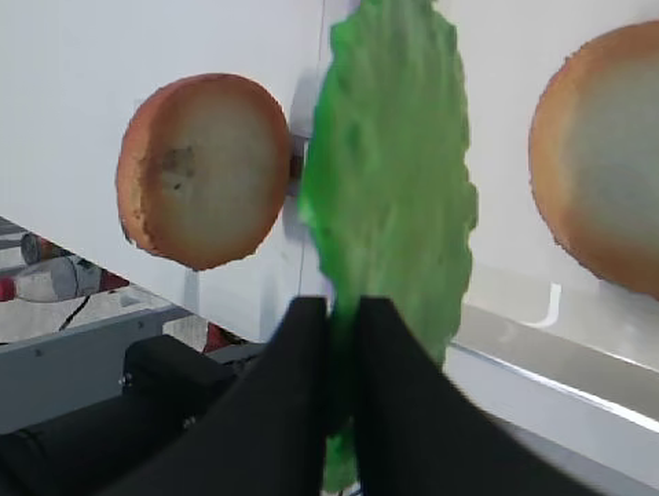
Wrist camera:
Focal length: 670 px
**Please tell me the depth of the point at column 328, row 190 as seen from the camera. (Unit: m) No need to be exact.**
Estimated at 0.11 m.

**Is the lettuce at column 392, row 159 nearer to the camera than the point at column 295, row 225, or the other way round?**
The lettuce at column 392, row 159 is the nearer one.

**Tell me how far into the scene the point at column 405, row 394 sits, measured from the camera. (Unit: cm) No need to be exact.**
I'd say 9 cm.

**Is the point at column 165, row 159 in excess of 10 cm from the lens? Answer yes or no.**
Yes.

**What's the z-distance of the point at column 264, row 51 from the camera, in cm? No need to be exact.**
Somewhere near 36 cm.

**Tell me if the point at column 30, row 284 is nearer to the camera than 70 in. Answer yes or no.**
Yes.

